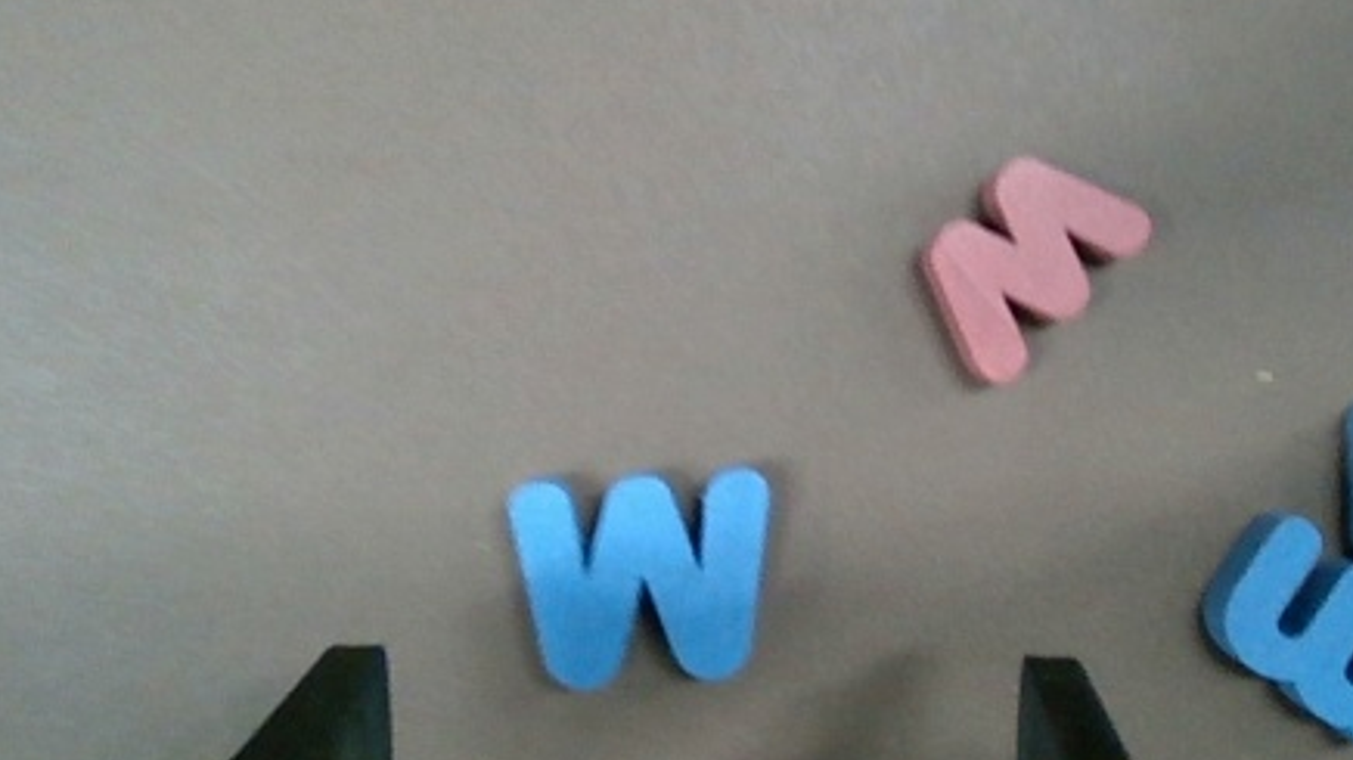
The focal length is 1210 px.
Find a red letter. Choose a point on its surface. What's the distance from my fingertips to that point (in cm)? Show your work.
Where the fingertips would meet: at (703, 725), depth ≈ 16.4 cm
Red letter: at (1031, 265), depth ≈ 18.4 cm
Ahead = object depth - fingertip depth = 18.4 - 16.4 = 2.0 cm
Right of the fingertips ≈ 4.9 cm
Down from the fingertips ≈ -6.3 cm
Distance = √(ahead² + right² + down²) = √(2.0² + 4.9² + (-6.3)²) = 8.2 cm
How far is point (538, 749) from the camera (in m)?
0.185
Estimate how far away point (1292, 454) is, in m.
0.195
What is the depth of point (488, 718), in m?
0.184
